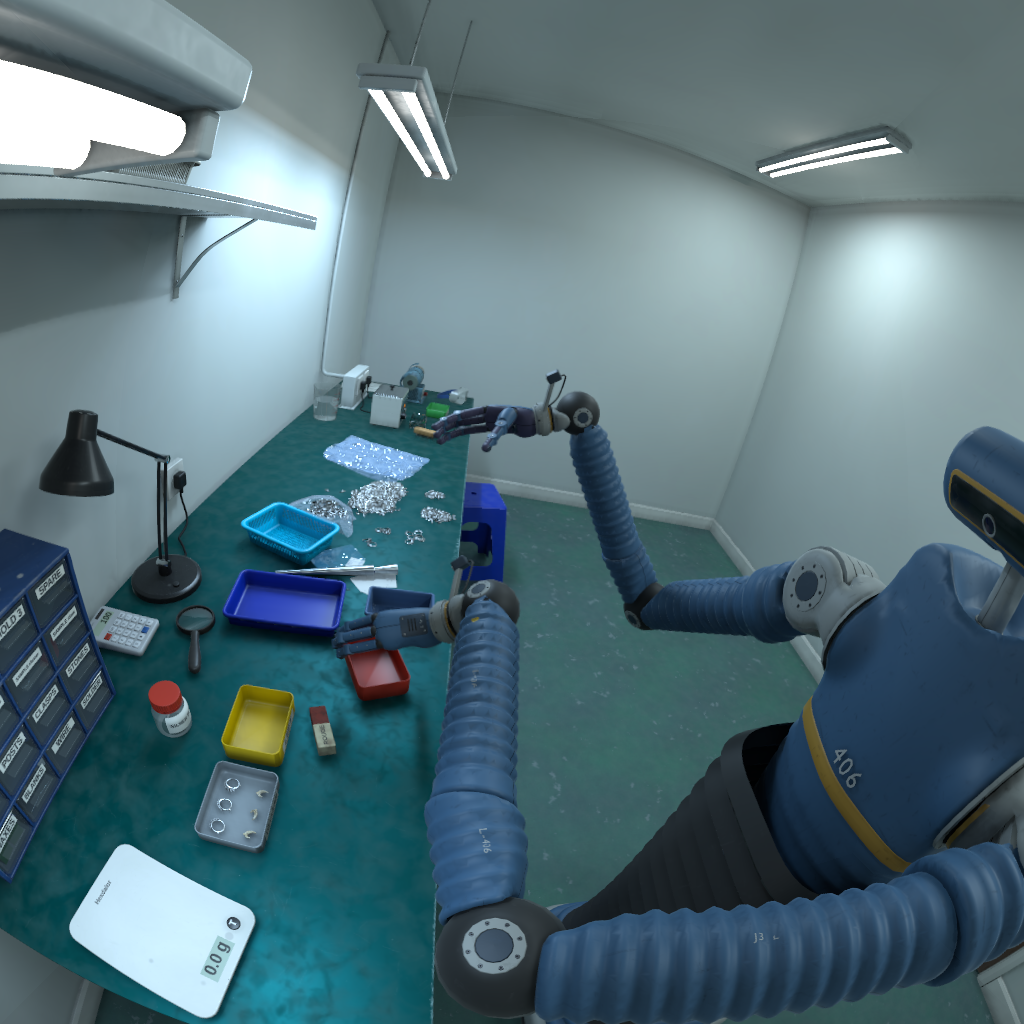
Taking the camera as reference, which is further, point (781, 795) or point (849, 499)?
point (849, 499)

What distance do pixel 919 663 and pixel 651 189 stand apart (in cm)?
317.3

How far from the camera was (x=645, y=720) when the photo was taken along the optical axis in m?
1.88

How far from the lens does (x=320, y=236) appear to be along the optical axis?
176.5 centimetres

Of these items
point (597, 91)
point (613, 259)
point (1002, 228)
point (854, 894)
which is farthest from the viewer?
point (613, 259)

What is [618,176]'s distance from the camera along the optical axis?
8.579ft

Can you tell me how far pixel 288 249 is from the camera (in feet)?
4.90

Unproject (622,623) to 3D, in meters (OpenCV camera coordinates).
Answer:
(0.556, 0.561, 2.457)

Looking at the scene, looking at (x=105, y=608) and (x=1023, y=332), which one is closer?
(x=105, y=608)

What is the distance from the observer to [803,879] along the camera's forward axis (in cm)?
44.6

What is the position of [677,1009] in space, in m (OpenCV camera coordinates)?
(0.119, 0.358, 0.222)

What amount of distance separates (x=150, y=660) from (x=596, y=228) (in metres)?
3.12

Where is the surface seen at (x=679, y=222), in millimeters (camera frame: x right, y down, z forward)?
(1075, -1858, 2752)

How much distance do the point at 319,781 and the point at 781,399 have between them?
11.108 feet

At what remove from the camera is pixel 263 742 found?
0.67m

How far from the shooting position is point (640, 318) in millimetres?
3044

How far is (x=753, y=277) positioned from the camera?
291.3cm

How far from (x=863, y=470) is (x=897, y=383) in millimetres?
497

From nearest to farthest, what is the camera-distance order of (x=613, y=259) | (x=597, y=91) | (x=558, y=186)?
1. (x=597, y=91)
2. (x=558, y=186)
3. (x=613, y=259)

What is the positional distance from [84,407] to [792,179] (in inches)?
138.92

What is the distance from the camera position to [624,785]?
156.9cm

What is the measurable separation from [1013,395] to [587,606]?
226.7cm

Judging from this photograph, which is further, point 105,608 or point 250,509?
point 250,509
